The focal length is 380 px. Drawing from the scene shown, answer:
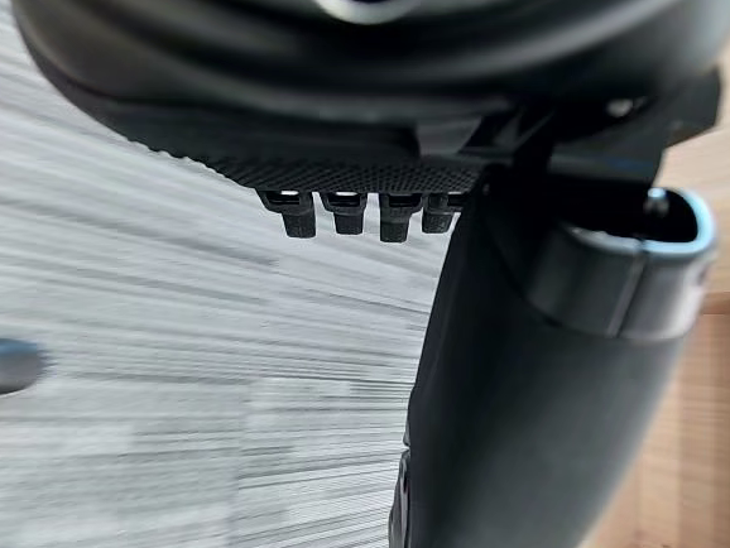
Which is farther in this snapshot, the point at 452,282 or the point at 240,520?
the point at 240,520

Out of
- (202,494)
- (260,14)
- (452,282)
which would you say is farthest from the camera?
(202,494)

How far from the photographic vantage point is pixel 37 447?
481mm

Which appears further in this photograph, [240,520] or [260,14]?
[240,520]

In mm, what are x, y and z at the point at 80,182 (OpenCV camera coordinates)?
(-391, -125, 545)

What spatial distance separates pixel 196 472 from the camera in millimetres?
582

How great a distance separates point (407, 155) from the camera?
0.200ft

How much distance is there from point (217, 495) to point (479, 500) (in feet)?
2.206

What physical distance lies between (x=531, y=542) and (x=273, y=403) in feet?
2.172

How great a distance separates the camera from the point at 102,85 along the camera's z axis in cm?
5.0

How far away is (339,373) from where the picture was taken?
74.6 cm

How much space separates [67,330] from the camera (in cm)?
51.5

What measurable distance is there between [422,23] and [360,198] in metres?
0.091

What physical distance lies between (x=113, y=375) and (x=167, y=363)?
6.8cm

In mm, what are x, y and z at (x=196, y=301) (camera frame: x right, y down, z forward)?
(-267, 43, 611)

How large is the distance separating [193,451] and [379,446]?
1.206ft

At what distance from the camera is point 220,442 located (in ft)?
1.989

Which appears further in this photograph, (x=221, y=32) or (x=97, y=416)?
(x=97, y=416)

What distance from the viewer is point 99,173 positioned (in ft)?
1.835

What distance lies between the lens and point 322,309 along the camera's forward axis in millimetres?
739

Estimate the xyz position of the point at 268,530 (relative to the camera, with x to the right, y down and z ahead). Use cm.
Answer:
(-16.5, 43.9, 63.2)

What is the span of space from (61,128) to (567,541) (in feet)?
2.301

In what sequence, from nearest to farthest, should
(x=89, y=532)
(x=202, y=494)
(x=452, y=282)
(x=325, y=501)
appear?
1. (x=452, y=282)
2. (x=89, y=532)
3. (x=202, y=494)
4. (x=325, y=501)
